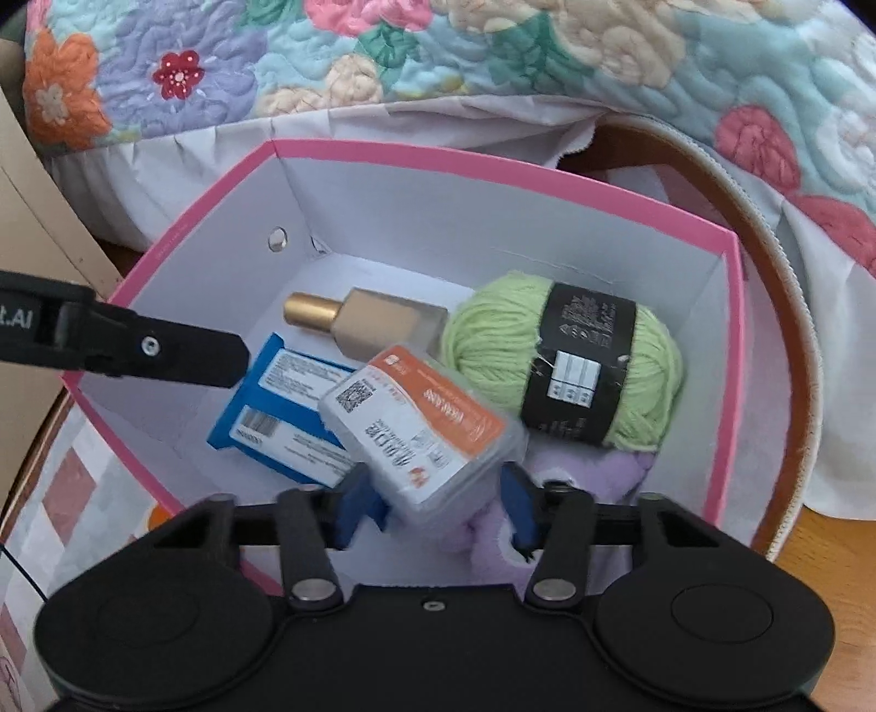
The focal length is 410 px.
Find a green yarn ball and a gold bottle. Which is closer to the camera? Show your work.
Green yarn ball: pixel (570, 356), depth ~ 16.5 cm
Gold bottle: pixel (373, 323), depth ~ 23.2 cm
Comparison: 16.5 < 23.2
Closer to the camera: green yarn ball
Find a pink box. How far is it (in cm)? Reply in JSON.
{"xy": [731, 351], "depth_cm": 12.1}
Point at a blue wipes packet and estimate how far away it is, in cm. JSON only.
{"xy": [274, 406], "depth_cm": 22.6}
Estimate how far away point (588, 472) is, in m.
0.18
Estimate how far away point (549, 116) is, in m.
0.20
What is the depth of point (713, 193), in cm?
14.9
